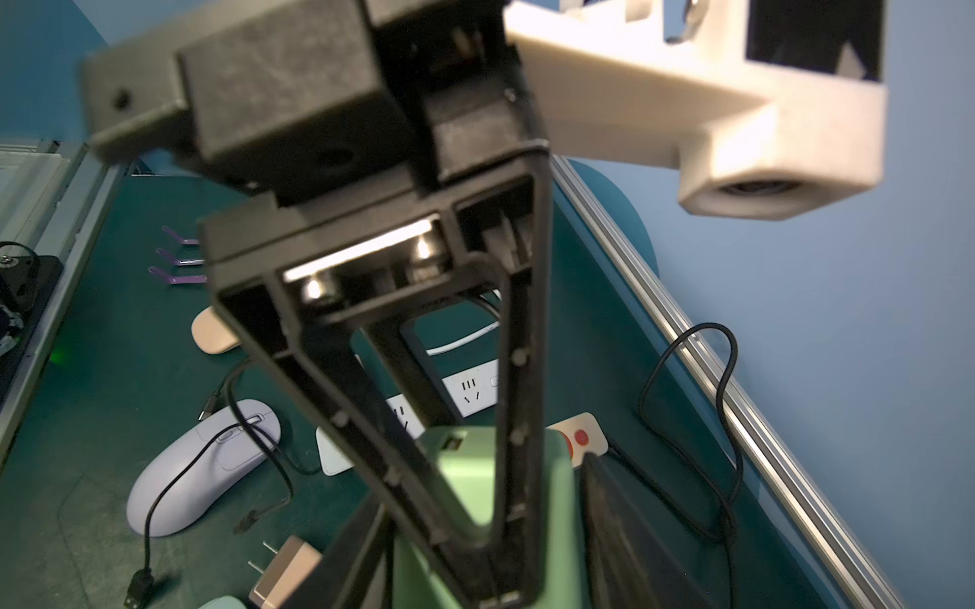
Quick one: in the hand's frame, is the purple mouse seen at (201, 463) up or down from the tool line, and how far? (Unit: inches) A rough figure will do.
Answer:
Go 6 inches down.
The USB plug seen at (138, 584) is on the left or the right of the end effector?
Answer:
I'd say left.
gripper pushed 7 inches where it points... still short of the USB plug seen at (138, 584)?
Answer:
No
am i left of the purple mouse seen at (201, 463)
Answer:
No
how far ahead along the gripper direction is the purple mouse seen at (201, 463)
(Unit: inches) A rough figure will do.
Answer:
Roughly 5 inches.
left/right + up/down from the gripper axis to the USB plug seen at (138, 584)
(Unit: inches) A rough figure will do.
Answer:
Move the gripper 10 inches left and 8 inches down.
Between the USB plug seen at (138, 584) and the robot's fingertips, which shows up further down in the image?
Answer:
The USB plug seen at (138, 584) is further down in the image.
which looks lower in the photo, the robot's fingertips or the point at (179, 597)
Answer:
The point at (179, 597) is lower in the photo.
